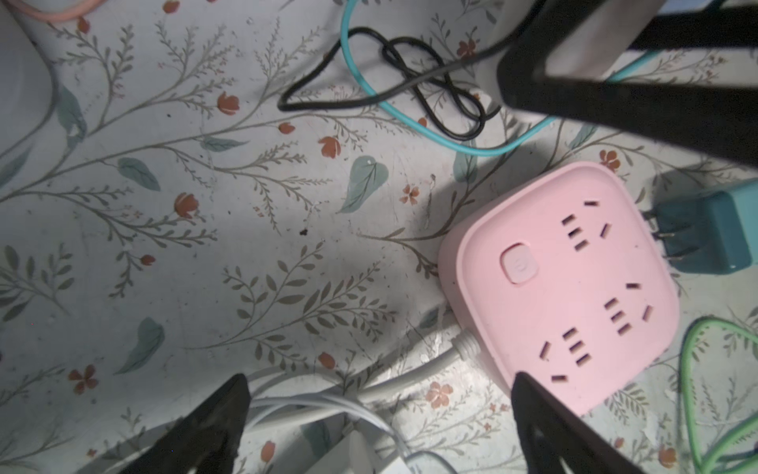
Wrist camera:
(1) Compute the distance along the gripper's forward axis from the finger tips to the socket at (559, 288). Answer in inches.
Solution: 1.4 inches
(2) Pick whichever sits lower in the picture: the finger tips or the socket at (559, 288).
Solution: the finger tips
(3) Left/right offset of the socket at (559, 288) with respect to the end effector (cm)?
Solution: right by 8.4 centimeters
